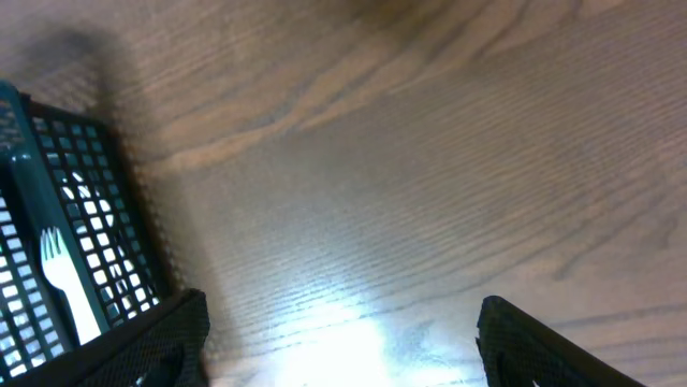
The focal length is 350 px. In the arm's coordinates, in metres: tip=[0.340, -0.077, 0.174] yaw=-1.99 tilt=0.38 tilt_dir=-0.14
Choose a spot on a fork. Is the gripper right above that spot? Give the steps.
Fork: at (56, 259)
Where the gripper would land: (366, 221)
Offset right in the picture ≈ -0.266 m
Offset up in the picture ≈ -0.037 m
Picture right, in the arm's axes = (cos(yaw), sin(yaw)) = (cos(-1.99), sin(-1.99)) = (-0.407, -0.913)
Picture up, in the arm's axes = (-sin(yaw), cos(yaw)) = (0.913, -0.407)
Move = offset right × picture right + offset up × picture up = -0.266 × (-0.407, -0.913) + (-0.037) × (0.913, -0.407) = (0.074, 0.258) m
Target = tip + move = (0.340, -0.077) + (0.074, 0.258) = (0.414, 0.181) m
Distance to move = √(0.074² + 0.258²) = 0.268 m
Lined up (within 0.02 m)? 0.268 ≥ 0.02, so no
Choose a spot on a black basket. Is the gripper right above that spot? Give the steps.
Black basket: at (66, 189)
Where the gripper would land: (366, 221)
Offset right in the picture ≈ -0.201 m
Offset up in the picture ≈ 0.026 m
Picture right, in the arm's axes = (cos(yaw), sin(yaw)) = (cos(-1.99), sin(-1.99)) = (-0.407, -0.913)
Picture up, in the arm's axes = (-sin(yaw), cos(yaw)) = (0.913, -0.407)
Move = offset right × picture right + offset up × picture up = -0.201 × (-0.407, -0.913) + 0.026 × (0.913, -0.407) = (0.106, 0.173) m
Target = tip + move = (0.340, -0.077) + (0.106, 0.173) = (0.446, 0.096) m
Distance to move = √(0.106² + 0.173²) = 0.203 m
Lined up (within 0.02 m)? 0.203 ≥ 0.02, so no
